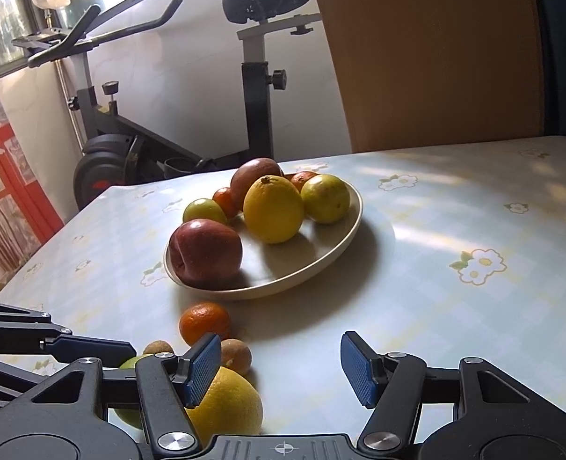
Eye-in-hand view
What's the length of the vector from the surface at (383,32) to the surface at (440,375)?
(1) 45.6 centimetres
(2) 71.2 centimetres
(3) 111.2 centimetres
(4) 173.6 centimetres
1
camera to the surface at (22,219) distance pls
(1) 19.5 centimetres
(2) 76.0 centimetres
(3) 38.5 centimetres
2
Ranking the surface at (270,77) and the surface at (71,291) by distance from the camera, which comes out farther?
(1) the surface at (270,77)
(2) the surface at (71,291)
1
